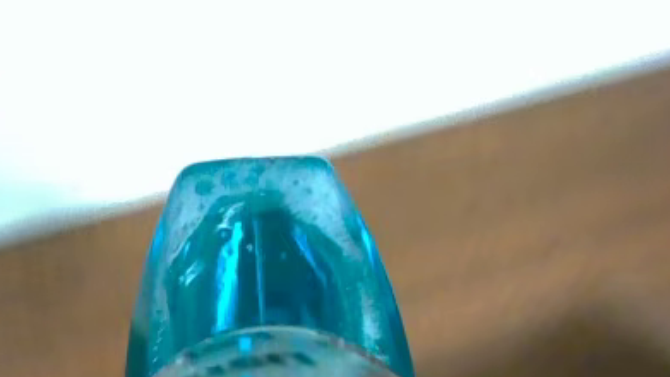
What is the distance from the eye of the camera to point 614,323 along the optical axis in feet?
1.136

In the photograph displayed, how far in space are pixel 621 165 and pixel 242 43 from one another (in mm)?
274

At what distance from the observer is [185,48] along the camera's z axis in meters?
0.252

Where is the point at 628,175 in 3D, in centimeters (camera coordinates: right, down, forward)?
(19.4, -0.8, 39.1)

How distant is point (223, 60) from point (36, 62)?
0.278 feet

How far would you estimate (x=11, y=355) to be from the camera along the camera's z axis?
0.984ft

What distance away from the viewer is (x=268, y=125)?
13.39 inches

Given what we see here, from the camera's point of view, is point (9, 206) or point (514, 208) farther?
point (514, 208)

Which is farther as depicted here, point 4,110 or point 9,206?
point 9,206

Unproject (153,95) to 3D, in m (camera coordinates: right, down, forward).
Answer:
(-0.092, -0.047, 0.274)

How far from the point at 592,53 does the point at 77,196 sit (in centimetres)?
36.1

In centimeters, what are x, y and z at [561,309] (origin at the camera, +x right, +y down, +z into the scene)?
(13.5, 7.3, 34.6)

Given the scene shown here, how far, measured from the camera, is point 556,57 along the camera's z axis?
1.297ft

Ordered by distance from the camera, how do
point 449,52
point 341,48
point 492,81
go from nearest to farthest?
point 341,48
point 449,52
point 492,81

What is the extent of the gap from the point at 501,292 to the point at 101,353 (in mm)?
241

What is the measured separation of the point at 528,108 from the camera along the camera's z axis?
407 millimetres

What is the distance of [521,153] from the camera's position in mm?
391

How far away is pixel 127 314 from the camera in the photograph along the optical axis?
1.041 feet

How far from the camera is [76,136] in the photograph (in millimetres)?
279

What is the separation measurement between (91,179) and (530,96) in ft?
0.994

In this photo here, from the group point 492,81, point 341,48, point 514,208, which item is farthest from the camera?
point 492,81

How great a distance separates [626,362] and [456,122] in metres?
0.181
